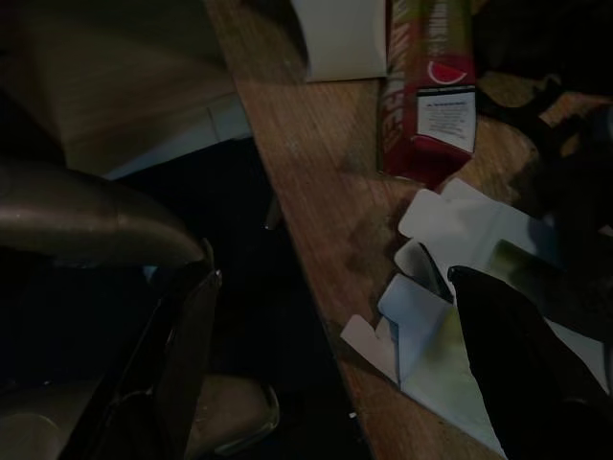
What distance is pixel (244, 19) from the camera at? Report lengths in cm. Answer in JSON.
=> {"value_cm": 23.0}
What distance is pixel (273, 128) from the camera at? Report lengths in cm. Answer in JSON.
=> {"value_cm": 20.4}
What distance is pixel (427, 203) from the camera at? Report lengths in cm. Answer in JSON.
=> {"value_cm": 17.7}
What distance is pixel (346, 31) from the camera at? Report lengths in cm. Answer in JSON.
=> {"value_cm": 20.3}
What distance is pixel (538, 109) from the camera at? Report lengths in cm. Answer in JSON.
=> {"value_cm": 19.4}
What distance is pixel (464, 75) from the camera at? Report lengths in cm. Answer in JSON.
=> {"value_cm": 17.9}
